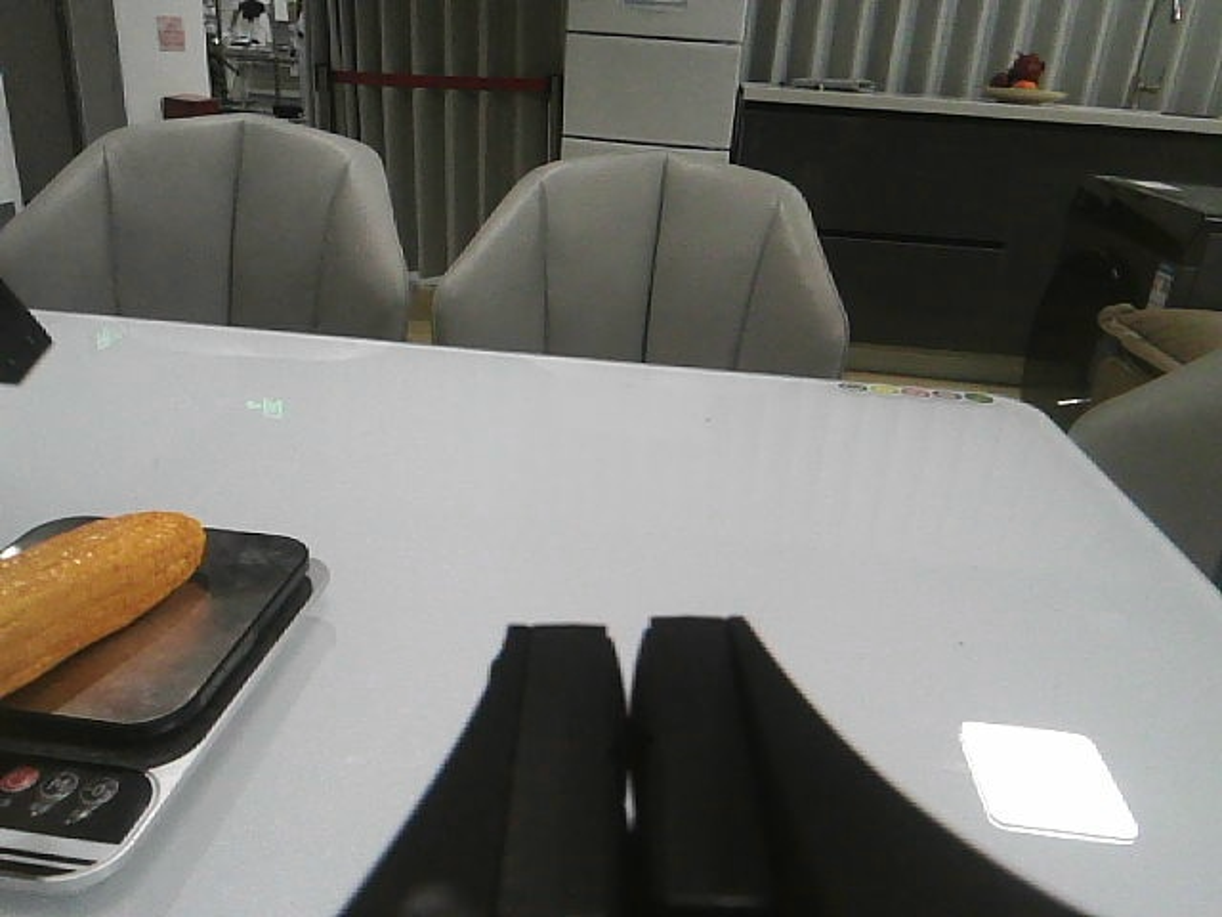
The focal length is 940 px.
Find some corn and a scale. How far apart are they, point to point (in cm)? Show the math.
Corn: at (83, 583), depth ≈ 35.7 cm
Scale: at (107, 734), depth ≈ 33.5 cm
Difference in the image plane ≈ 5.4 cm
Depth difference = 35.7 − 33.5 = 2.2 cm
Distance = √(difference in the image plane² + depth difference²) = √(5.4² + 2.2²) = 5.8 cm
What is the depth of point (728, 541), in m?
0.562
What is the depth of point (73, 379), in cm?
74.4
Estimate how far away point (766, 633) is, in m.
0.474
